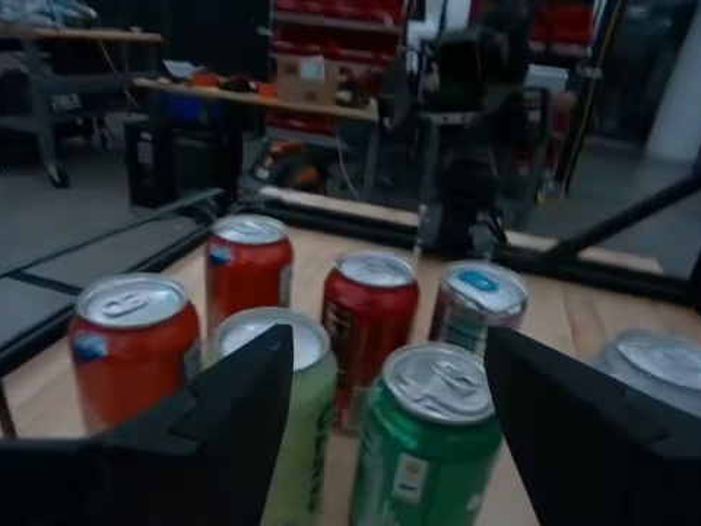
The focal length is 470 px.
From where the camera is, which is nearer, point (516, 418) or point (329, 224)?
point (516, 418)

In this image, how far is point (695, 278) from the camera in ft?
2.217

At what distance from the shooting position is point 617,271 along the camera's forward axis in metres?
0.748

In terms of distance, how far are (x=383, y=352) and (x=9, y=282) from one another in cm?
232.2

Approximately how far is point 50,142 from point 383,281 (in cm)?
351.4

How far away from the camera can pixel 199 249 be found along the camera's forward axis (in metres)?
0.697

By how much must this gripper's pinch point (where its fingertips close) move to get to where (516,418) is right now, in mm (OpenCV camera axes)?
(22, 10, -19)

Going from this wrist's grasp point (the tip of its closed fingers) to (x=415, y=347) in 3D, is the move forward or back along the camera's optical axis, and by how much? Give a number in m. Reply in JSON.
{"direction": "forward", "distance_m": 0.124}

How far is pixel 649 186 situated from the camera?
3.935 m

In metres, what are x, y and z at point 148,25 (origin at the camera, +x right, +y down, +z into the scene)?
(-1.508, -1.769, 3.512)

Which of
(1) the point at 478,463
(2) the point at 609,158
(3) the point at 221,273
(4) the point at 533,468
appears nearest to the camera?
(4) the point at 533,468

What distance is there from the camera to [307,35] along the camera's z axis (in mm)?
3639

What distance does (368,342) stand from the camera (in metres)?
0.306

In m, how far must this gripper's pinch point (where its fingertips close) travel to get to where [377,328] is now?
0.194

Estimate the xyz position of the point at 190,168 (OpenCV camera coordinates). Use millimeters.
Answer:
(-981, -578, 2900)

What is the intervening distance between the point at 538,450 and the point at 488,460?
0.423 ft

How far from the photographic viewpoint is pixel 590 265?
76.0cm

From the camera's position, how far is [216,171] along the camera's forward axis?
2807 mm

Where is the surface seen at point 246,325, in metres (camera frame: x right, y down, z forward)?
(-0.053, 0.031, 0.239)

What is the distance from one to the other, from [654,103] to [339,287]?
5.247 m

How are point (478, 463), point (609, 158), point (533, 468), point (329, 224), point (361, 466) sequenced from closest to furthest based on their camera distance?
1. point (533, 468)
2. point (478, 463)
3. point (361, 466)
4. point (329, 224)
5. point (609, 158)

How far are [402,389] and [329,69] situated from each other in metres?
2.577

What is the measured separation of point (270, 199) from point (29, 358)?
510mm

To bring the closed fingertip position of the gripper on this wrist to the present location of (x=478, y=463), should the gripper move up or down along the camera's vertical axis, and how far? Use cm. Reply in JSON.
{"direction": "down", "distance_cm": 6.4}

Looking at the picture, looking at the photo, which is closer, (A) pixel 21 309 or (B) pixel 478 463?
(B) pixel 478 463

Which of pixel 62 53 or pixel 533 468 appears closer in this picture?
pixel 533 468

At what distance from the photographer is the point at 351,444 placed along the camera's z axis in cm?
33.2
